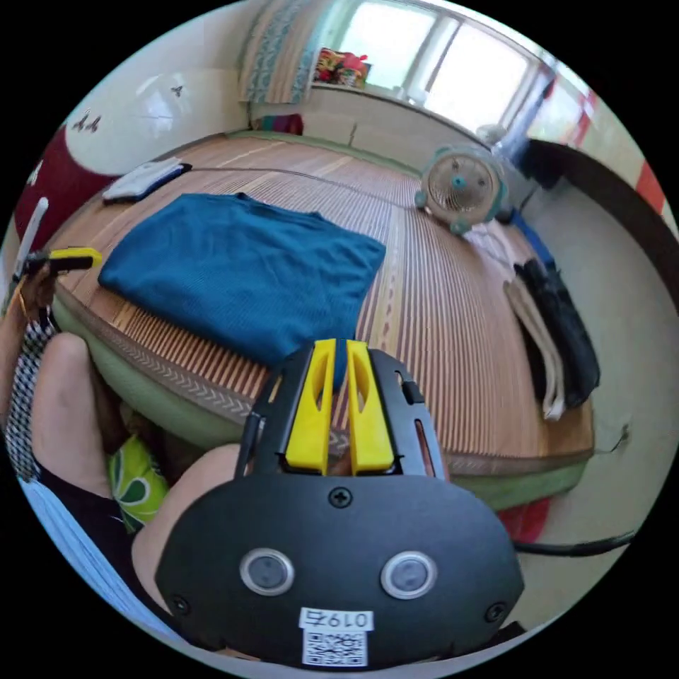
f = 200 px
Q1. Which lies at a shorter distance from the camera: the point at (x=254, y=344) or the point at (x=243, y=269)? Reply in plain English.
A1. Of the point at (x=254, y=344) and the point at (x=243, y=269), nearest the camera position is the point at (x=254, y=344).

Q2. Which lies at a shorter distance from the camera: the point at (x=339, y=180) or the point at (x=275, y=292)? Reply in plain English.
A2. Of the point at (x=339, y=180) and the point at (x=275, y=292), nearest the camera position is the point at (x=275, y=292).

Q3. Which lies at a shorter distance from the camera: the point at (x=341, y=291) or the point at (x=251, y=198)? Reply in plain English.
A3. Of the point at (x=341, y=291) and the point at (x=251, y=198), nearest the camera position is the point at (x=341, y=291).

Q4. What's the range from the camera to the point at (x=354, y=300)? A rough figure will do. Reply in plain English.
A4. Measured from the camera, the point at (x=354, y=300) is 37cm away.

